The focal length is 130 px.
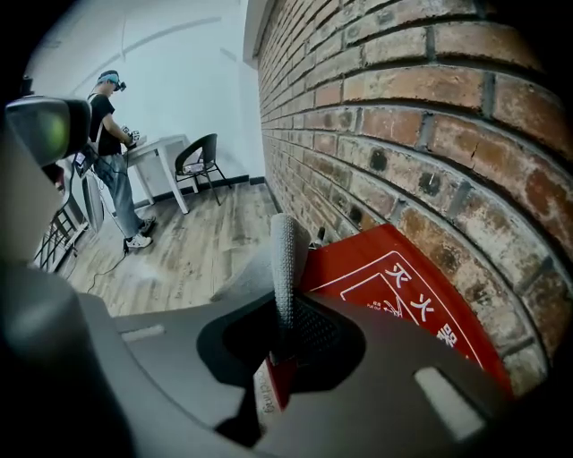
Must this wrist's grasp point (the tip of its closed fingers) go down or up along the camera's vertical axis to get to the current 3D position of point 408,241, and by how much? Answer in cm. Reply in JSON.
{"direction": "up", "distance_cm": 3.0}

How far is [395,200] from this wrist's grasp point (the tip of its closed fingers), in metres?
0.197

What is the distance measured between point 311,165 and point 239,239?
2.355 ft

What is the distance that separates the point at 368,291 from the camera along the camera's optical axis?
101 millimetres

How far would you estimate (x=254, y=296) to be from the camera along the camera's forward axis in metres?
0.087

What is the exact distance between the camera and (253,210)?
119.5 centimetres

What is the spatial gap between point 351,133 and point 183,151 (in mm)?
1266

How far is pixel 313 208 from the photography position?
465 mm

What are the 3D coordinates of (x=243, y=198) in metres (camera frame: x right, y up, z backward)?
(-0.453, 0.270, -1.389)

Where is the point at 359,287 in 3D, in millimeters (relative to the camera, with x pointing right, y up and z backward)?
(65, -57, -106)

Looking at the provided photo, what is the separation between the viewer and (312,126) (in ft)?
1.103

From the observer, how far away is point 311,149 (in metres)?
0.382

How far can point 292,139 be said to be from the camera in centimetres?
51.2

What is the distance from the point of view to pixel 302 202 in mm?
563

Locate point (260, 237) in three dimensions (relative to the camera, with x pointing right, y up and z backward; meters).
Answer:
(-0.179, -0.098, -0.930)

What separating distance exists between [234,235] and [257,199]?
1.780 ft

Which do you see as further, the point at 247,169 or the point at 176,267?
the point at 247,169

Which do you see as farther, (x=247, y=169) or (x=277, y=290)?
(x=247, y=169)

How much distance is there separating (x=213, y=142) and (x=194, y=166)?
0.988 ft

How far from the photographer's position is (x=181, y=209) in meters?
1.281

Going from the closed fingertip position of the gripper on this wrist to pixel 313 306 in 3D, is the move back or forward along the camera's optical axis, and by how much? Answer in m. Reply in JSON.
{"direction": "back", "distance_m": 0.033}

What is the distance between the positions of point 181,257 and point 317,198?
3.146 feet

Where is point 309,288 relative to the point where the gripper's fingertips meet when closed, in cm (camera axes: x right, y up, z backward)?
(2.7, -0.5, -0.6)

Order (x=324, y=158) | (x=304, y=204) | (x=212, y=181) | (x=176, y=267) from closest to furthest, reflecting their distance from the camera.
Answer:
(x=324, y=158), (x=304, y=204), (x=176, y=267), (x=212, y=181)

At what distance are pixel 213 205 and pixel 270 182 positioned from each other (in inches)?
25.45

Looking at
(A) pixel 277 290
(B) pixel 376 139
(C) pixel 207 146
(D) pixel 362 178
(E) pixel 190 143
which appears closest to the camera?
(A) pixel 277 290

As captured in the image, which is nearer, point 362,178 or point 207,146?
point 362,178
